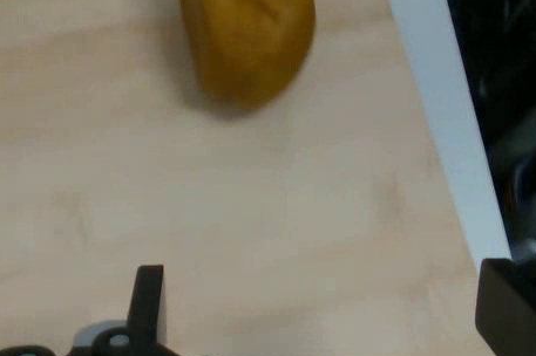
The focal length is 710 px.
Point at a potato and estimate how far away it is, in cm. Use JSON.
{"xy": [245, 7], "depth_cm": 27.1}
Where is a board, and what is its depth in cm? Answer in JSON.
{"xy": [6, 156], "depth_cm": 29.9}
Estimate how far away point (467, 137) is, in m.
0.321
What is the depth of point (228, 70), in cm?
27.9
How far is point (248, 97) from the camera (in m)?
0.294
